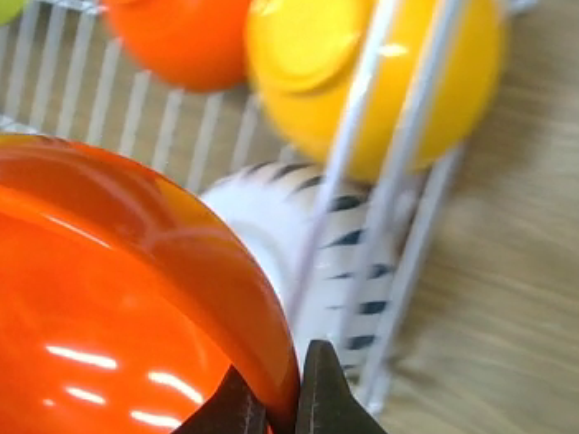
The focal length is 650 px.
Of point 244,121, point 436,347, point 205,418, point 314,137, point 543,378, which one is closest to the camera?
point 205,418

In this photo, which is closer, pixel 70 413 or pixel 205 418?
pixel 205 418

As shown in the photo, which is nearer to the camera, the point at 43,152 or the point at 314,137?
the point at 43,152

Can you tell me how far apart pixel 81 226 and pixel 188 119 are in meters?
0.33

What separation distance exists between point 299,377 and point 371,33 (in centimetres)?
15.3

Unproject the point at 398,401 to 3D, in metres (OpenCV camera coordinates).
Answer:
(0.059, 0.101, 0.345)

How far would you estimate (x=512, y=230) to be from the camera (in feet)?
1.03

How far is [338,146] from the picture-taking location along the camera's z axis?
0.669ft

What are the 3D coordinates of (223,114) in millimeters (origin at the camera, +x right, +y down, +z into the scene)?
(-40, -61, 402)

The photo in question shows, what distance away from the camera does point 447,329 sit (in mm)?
330

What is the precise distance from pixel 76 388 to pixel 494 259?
0.22m

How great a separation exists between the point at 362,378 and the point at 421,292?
6.4cm

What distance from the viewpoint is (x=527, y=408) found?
309 mm

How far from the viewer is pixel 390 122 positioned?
0.25m

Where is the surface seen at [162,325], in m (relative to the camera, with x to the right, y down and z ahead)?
(-0.032, 0.028, 0.163)

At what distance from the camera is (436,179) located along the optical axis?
28.2 cm

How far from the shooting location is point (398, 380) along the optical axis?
344mm

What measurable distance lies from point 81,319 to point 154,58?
190mm

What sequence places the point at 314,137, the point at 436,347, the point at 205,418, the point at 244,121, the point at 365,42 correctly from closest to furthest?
the point at 205,418
the point at 365,42
the point at 314,137
the point at 436,347
the point at 244,121

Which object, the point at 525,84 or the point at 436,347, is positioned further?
the point at 436,347

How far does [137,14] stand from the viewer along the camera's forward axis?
1.016 ft

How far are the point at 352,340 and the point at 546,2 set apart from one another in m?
0.18

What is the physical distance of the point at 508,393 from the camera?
1.029ft
